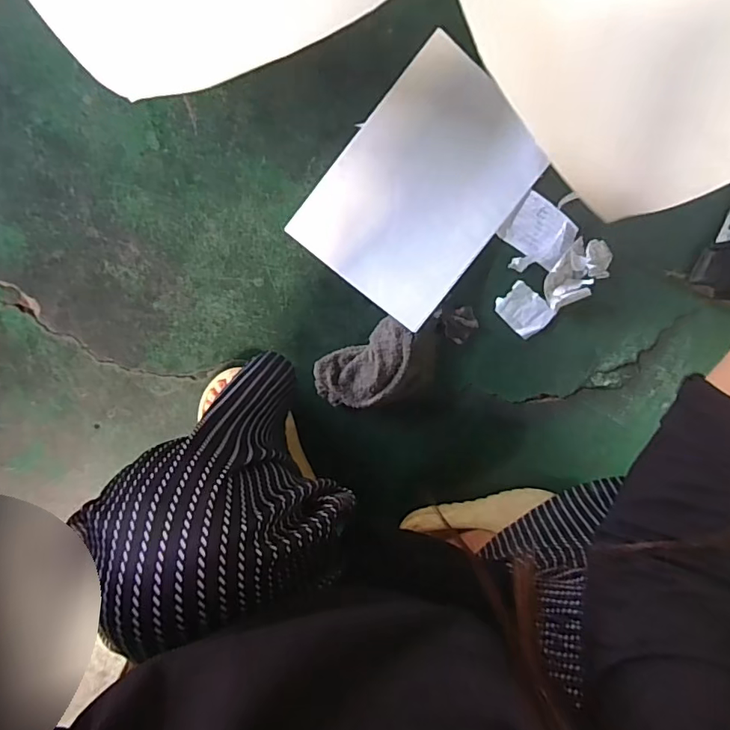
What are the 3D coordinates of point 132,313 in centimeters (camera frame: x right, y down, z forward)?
(-29.3, -6.5, 62.2)

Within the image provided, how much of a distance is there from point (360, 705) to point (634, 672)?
149 millimetres

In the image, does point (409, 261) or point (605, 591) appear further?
point (409, 261)

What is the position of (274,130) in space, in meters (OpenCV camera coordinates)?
(-0.110, -0.285, 0.599)

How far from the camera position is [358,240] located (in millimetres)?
624

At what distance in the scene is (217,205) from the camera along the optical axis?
0.607 meters

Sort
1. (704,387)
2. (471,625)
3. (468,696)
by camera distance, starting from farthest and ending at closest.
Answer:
(704,387) → (471,625) → (468,696)

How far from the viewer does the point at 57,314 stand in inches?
24.37

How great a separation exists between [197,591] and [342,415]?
0.441 metres

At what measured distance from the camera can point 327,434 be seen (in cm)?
67.5

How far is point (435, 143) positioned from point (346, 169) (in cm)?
11.3

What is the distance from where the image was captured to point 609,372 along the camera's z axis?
68.4 centimetres

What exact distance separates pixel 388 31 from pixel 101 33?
0.432m

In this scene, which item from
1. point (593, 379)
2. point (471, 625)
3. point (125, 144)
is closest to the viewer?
point (471, 625)

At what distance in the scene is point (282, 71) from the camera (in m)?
0.585

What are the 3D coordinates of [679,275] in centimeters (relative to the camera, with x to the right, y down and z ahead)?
(41.6, -11.8, 65.1)

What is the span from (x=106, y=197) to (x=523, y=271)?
1.737 feet

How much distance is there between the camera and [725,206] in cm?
63.8

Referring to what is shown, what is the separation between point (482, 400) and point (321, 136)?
399 millimetres

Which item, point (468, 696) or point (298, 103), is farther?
point (298, 103)

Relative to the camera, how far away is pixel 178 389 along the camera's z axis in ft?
2.114

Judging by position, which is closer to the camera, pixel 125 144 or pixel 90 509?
pixel 90 509

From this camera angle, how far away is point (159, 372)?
0.639 m
